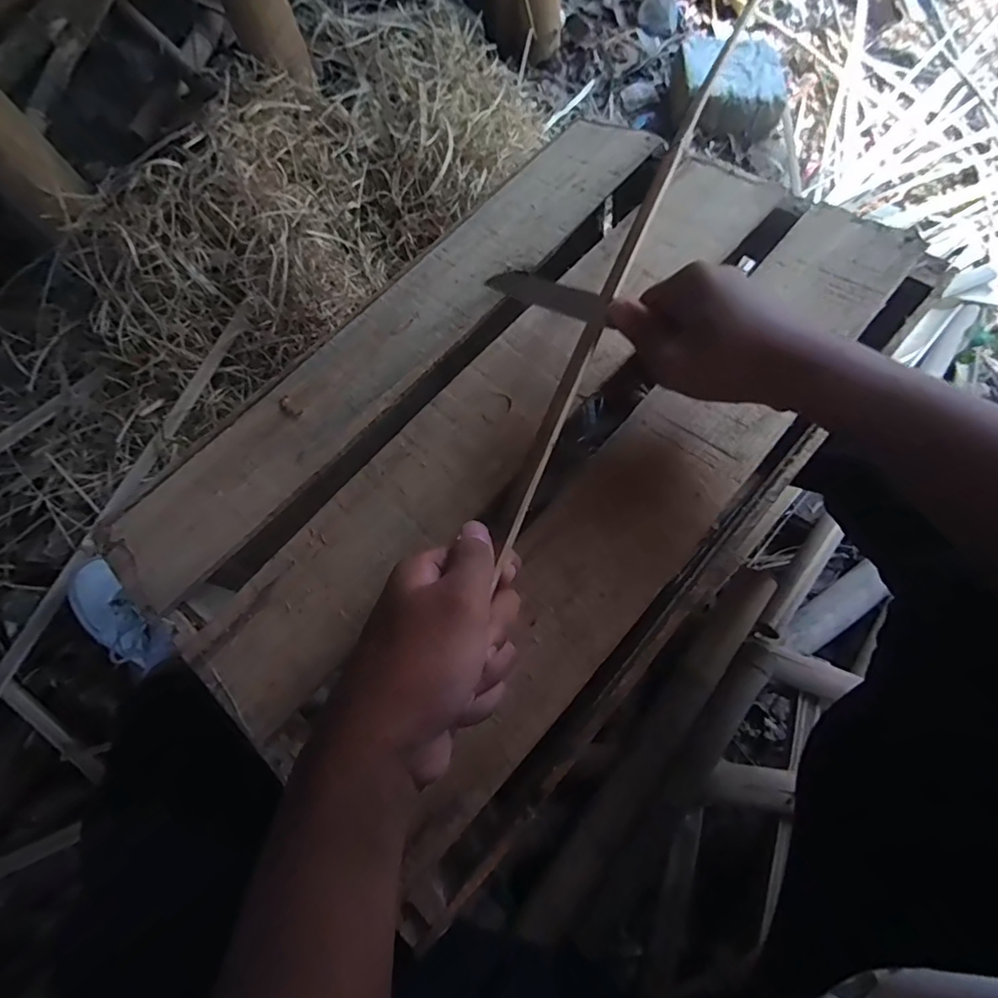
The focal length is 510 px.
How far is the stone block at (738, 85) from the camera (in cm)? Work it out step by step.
Edge pixels: (668, 90), (787, 90)
Physical size ≈ 24.1 cm
Apparent size = 787 − 668 = 119 px
Distance from the camera = focal length × physical size ÷ apparent size = 510 × 24.1 ÷ 119 = 103.3 cm
